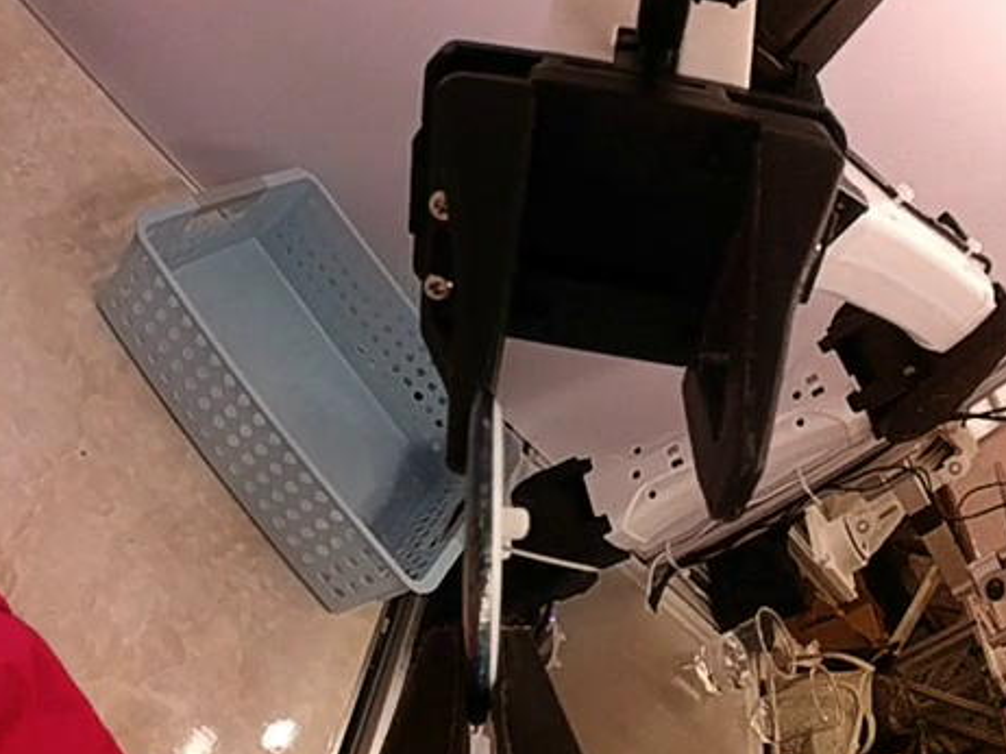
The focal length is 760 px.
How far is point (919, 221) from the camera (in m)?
0.334
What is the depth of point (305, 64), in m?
0.640
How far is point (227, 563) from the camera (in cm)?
43.9
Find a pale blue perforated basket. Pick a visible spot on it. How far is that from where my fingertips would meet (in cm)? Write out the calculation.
Where the fingertips would meet: at (461, 660), depth ≈ 9.3 cm
Pale blue perforated basket: at (255, 310), depth ≈ 59.3 cm
Forward = object depth - fingertip depth = 59.3 - 9.3 = 50.0 cm
Right of the fingertips ≈ -16.2 cm
Down from the fingertips ≈ -1.7 cm
Straight-line distance = √(forward² + right² + down²) = √(50.0² + (-16.2)² + (-1.7)²) = 52.6 cm
